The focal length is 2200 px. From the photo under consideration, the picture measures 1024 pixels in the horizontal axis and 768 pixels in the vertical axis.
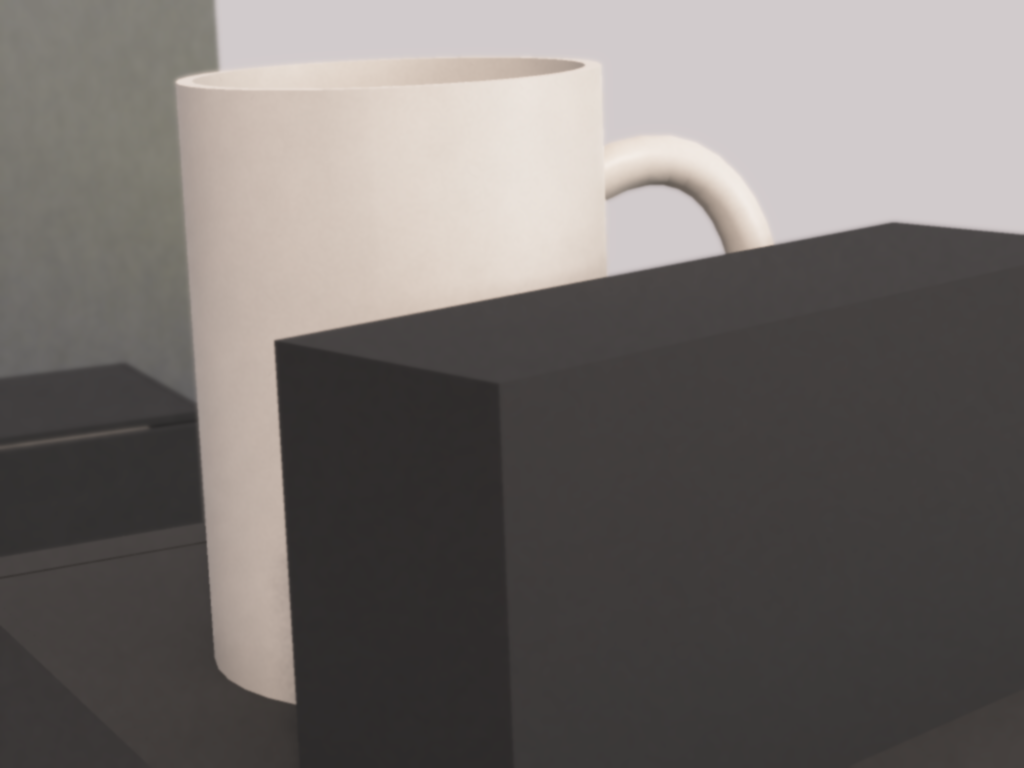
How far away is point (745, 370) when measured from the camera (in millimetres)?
342

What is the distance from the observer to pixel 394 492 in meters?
0.329

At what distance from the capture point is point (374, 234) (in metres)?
0.388

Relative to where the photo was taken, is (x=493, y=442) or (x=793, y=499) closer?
(x=493, y=442)

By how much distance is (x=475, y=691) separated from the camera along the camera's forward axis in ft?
1.057

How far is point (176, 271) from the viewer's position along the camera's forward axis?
5.117 metres

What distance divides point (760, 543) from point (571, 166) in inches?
3.53

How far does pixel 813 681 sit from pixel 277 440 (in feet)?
0.354

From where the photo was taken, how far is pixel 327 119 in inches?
15.15

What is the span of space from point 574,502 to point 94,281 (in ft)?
14.896

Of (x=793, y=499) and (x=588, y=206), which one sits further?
(x=588, y=206)

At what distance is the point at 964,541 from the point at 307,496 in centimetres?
12.0

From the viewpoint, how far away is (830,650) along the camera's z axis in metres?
0.365

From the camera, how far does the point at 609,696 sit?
0.330m

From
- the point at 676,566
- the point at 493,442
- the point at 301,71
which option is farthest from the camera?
the point at 301,71

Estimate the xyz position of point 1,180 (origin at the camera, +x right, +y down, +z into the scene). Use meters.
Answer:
(-1.021, -0.407, 4.399)

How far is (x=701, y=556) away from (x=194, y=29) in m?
4.958

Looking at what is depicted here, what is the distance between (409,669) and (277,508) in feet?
0.263

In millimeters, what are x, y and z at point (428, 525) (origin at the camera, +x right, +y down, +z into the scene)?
(-12, 21, 324)

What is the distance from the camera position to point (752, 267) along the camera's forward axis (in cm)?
39.7

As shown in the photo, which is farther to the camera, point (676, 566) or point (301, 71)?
point (301, 71)

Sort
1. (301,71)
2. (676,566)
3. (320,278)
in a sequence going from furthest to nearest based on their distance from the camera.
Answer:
(301,71)
(320,278)
(676,566)

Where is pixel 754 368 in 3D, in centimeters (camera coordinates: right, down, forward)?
(3.8, -0.2, 34.3)
